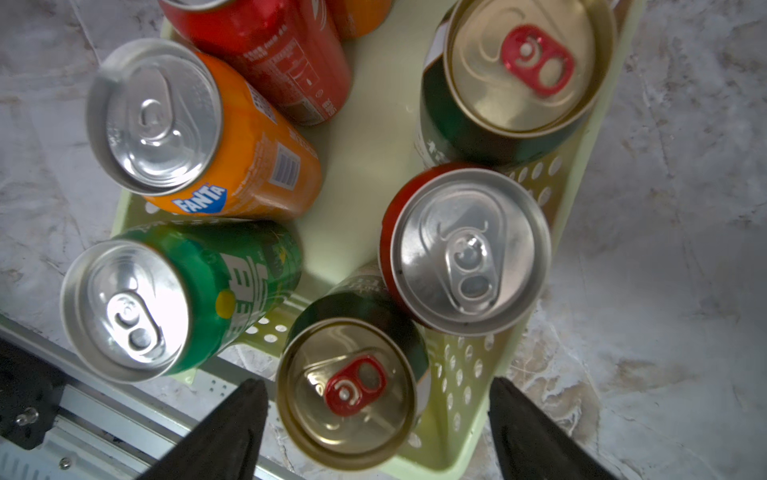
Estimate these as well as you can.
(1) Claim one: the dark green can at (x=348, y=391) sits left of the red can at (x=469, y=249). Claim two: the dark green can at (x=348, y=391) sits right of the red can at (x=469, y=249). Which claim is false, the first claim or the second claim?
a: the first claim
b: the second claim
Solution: b
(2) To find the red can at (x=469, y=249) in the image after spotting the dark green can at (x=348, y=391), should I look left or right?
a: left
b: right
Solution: b
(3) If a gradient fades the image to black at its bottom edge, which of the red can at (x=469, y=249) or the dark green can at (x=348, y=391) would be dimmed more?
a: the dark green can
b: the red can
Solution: a
